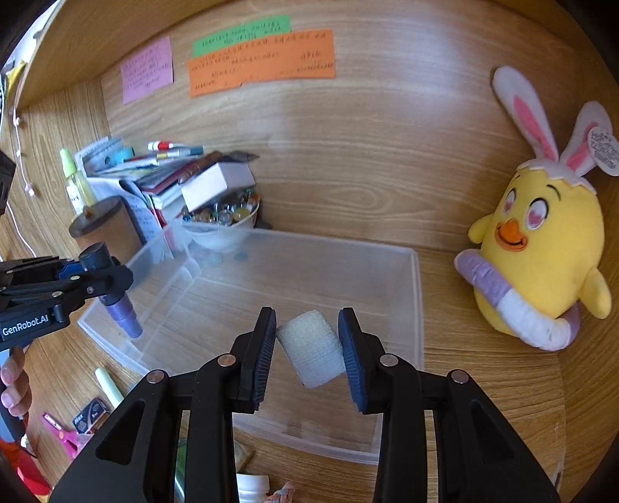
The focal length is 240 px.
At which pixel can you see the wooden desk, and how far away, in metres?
[487,385], 0.147 metres

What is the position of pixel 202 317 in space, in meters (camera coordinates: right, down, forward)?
(-0.110, 0.065, 0.233)

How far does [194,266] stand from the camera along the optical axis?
277mm

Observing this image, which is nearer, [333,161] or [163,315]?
[163,315]

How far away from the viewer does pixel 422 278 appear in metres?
0.260

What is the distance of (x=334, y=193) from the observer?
30.1 cm

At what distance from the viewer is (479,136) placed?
0.190 m

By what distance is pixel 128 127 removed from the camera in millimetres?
315

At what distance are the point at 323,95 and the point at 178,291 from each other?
28.4cm

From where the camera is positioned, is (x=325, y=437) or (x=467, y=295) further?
(x=467, y=295)

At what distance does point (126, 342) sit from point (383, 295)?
268 mm

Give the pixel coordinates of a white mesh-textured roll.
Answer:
(312, 348)

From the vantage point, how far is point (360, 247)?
0.647 feet

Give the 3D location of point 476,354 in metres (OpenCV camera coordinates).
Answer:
(0.167, 0.095, 0.174)

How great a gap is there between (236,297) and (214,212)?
0.115m

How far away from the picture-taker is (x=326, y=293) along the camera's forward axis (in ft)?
0.800

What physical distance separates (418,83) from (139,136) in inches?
17.76

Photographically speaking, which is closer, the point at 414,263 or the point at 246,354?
the point at 246,354

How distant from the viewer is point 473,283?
0.566 feet
